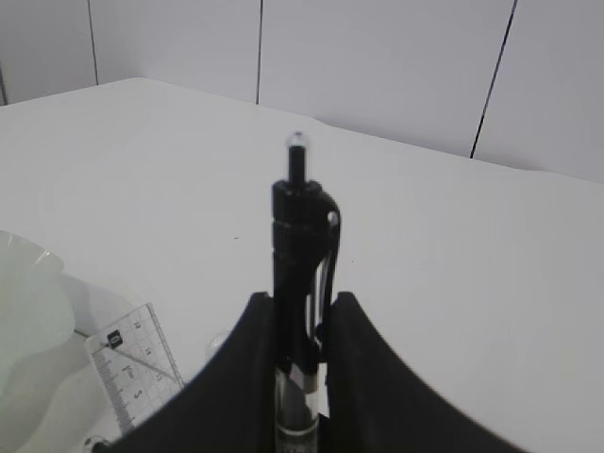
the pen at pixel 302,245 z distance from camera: 10.5 centimetres
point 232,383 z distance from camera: 7.6 centimetres
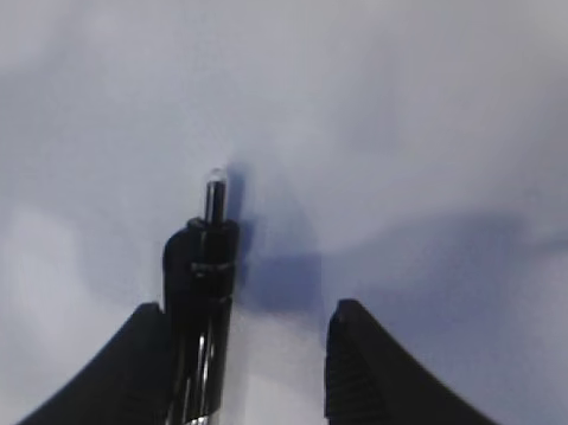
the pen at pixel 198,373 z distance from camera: 12.6 centimetres
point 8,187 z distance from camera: 13.3 centimetres
